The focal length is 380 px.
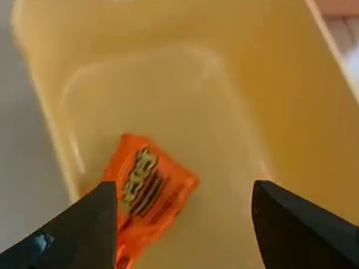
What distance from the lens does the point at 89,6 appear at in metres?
0.187

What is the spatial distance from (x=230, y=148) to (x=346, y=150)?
70 millimetres

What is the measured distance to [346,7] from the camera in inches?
11.39

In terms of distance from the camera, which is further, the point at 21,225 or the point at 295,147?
the point at 295,147

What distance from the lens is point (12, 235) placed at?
19.2 centimetres

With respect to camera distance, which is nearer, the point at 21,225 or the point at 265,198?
the point at 265,198

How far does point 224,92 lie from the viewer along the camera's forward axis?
25.3 centimetres

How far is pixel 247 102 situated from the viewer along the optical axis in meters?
0.249

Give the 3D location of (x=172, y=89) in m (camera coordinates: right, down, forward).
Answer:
(-0.005, -0.029, 0.243)

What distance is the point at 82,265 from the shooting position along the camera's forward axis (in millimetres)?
68

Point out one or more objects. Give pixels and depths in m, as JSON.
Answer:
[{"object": "orange candy packet", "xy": [144, 203], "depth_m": 0.197}, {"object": "yellow plastic bin", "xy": [81, 1], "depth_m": 0.181}]

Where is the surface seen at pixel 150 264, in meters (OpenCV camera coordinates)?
(-0.016, 0.071, 0.202)

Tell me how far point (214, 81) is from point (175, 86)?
2.8 cm

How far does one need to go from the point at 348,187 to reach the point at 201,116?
0.094 metres

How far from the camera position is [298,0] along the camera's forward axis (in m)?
0.197

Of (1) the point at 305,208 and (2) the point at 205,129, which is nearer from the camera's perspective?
(1) the point at 305,208

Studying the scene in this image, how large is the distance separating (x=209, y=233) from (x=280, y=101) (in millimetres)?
88

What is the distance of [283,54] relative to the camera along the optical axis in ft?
0.701
